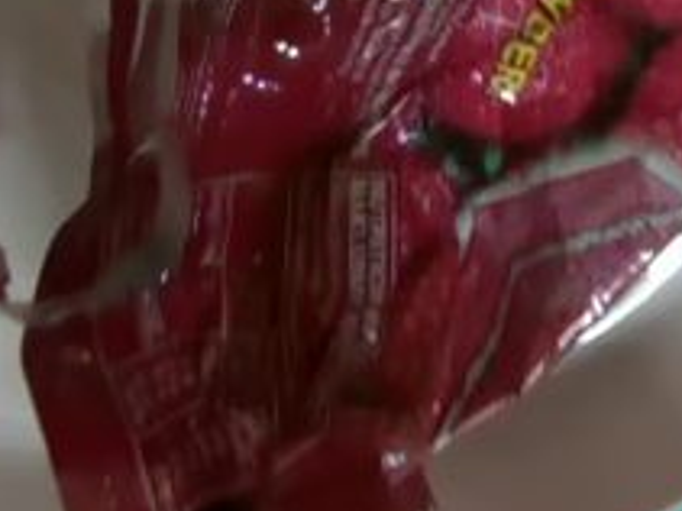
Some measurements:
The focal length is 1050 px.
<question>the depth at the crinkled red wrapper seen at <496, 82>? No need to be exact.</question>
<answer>Approx. 4 in.</answer>
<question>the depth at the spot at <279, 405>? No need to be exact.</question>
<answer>Approx. 4 in.</answer>
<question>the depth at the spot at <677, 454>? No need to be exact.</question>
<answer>Approx. 5 in.</answer>
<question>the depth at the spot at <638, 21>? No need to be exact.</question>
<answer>Approx. 4 in.</answer>
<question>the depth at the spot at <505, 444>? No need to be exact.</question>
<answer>Approx. 6 in.</answer>
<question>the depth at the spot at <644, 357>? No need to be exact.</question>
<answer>Approx. 5 in.</answer>
